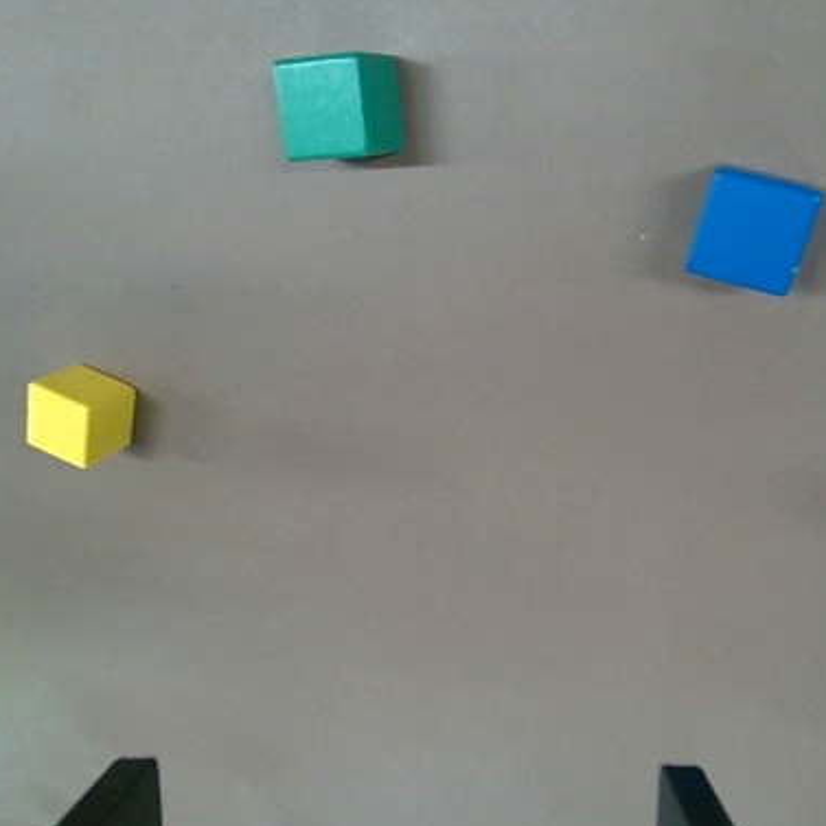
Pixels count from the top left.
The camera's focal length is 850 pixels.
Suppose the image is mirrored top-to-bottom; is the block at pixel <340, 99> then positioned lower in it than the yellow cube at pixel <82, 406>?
yes
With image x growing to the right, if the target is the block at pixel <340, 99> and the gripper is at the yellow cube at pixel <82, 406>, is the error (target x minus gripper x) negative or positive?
positive
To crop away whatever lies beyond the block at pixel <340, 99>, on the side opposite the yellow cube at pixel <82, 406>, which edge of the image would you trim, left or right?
right
